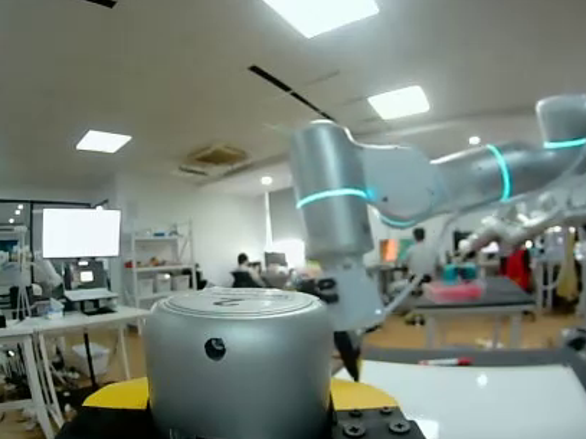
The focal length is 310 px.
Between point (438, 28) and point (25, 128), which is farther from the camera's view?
point (25, 128)

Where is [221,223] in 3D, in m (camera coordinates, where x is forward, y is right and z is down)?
(5.760, -1.378, 0.076)

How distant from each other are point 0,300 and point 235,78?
3.078 metres

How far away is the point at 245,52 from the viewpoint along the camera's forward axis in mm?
2178

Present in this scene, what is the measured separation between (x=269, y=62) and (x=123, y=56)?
1.201m

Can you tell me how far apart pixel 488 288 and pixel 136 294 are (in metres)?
4.299

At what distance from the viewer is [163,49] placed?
193.4 centimetres

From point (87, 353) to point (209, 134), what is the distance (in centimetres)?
290.3

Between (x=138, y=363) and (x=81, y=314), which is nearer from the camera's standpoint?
(x=81, y=314)

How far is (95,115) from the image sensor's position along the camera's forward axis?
2.605 meters

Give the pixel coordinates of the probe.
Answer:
(239, 369)

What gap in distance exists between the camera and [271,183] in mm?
5832

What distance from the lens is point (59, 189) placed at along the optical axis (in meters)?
4.456

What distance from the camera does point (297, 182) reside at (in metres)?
0.418

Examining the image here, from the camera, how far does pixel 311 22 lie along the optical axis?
5.830ft

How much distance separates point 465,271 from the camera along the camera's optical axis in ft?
5.651

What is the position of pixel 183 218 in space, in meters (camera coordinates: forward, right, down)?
(5.236, -1.953, -0.045)

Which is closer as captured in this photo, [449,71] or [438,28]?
[438,28]
